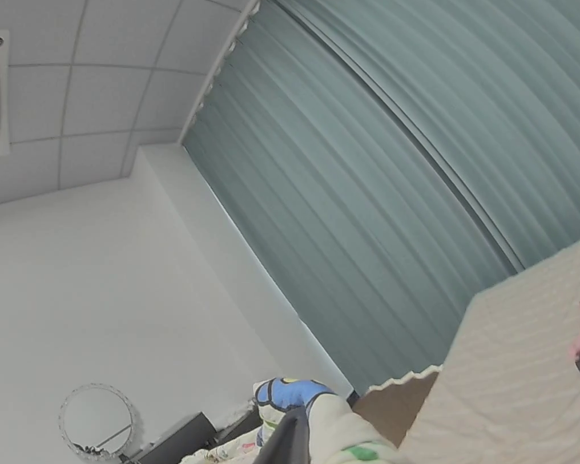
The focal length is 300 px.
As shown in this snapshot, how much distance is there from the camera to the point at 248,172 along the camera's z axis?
240.6cm

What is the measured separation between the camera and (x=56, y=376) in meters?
1.501

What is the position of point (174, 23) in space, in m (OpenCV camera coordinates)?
(-0.810, -1.448, 1.760)

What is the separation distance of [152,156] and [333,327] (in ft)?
7.156

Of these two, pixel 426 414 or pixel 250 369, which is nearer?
pixel 426 414

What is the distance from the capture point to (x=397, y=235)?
176.6cm

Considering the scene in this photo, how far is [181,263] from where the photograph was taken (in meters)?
2.484

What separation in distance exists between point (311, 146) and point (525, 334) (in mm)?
1648

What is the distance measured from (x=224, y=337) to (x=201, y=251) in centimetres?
72.5

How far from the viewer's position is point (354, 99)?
5.628 feet

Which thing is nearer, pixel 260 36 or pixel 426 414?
pixel 426 414

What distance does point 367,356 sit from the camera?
82.92 inches

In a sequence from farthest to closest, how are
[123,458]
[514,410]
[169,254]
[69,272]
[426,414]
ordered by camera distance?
[169,254]
[69,272]
[123,458]
[426,414]
[514,410]

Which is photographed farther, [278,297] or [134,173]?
[134,173]

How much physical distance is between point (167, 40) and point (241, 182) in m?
1.244

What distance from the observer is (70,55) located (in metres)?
1.465

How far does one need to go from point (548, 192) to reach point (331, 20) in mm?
1612

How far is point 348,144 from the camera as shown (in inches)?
71.74

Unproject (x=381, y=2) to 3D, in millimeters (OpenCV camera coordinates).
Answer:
(507, -1353, 1447)

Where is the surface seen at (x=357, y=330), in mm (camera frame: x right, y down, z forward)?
(502, 738, 2108)

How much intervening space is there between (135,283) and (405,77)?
2.362 m

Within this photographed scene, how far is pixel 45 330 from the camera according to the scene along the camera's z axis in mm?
1625

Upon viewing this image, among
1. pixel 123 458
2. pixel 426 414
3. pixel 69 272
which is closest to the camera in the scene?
pixel 426 414
